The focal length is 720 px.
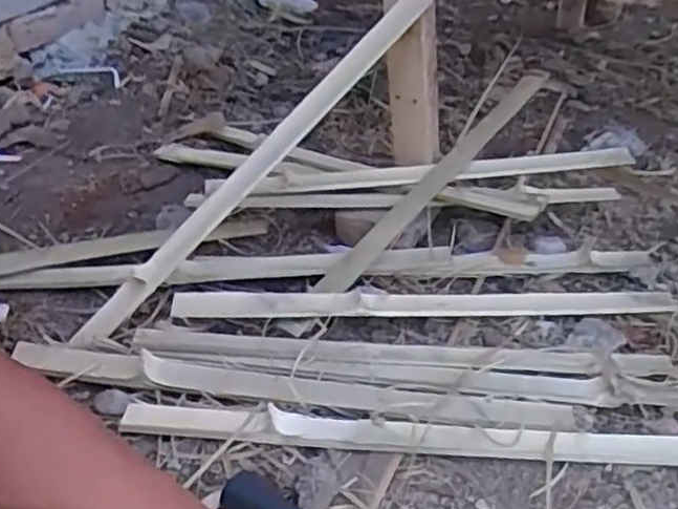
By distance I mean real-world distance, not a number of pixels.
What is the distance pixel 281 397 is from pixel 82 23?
2.570 ft

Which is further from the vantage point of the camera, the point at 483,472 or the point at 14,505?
the point at 483,472

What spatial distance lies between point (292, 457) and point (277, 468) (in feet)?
0.052

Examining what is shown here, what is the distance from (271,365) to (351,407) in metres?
0.089

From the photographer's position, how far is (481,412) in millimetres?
605

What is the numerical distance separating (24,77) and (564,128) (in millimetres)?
790

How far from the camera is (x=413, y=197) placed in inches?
31.78

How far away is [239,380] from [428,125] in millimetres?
379

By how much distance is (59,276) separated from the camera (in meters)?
0.755

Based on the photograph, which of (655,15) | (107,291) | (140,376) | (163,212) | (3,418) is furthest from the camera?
(655,15)

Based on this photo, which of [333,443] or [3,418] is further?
[333,443]

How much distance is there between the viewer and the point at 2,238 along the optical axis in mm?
796

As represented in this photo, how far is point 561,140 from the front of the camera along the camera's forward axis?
41.04 inches

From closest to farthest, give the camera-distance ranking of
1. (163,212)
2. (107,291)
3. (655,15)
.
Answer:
(107,291) < (163,212) < (655,15)

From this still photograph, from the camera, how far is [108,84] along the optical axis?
1075 millimetres

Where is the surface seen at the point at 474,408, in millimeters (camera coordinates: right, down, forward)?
(117, 133, 609)

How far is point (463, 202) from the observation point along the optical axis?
78.7 centimetres

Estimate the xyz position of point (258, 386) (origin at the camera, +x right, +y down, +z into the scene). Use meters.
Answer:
(-0.069, 0.115, 0.627)

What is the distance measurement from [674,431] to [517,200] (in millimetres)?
291

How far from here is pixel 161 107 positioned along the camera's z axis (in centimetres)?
102.9

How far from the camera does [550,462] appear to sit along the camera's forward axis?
1.853 ft

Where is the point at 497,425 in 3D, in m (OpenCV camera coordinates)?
(0.134, 0.144, 0.592)

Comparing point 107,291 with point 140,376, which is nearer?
point 140,376
